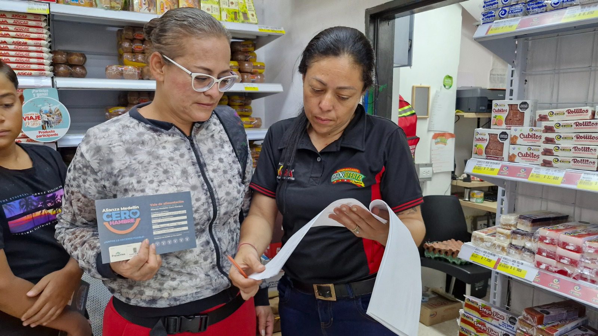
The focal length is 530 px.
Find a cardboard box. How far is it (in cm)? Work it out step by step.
Position in the image: (490, 314)
Edge pixels: (465, 302), (515, 324)
Apparent span = √((515 - 465)² + (324 - 302)²) = 55 px
Physical span ≈ 16.9 cm
Distance = focal length × physical span / apparent span = 530 × 16.9 / 55 = 162.9 cm
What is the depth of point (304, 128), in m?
1.169
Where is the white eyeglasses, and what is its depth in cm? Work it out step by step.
Position in the image: (207, 79)
Edge pixels: (162, 56), (232, 87)
Apparent span = √((232 - 162)² + (87 - 56)²) = 77 px
Physical span ≈ 15.0 cm
Distance = focal length × physical span / apparent span = 530 × 15.0 / 77 = 103.2 cm
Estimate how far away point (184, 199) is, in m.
0.980
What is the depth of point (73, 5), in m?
1.921
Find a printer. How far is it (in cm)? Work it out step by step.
Position in the image: (478, 99)
Edge pixels: (457, 101), (504, 96)
Apparent span = √((504 - 457)² + (101 - 96)²) = 47 px
Physical span ≈ 28.1 cm
Distance = focal length × physical span / apparent span = 530 × 28.1 / 47 = 316.9 cm
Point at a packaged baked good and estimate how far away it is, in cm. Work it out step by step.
Position in the image: (554, 312)
Edge pixels: (521, 317), (585, 308)
Apparent span = √((585 - 521)² + (317 - 308)²) = 65 px
Physical span ≈ 17.9 cm
Distance = focal length × physical span / apparent span = 530 × 17.9 / 65 = 146.0 cm
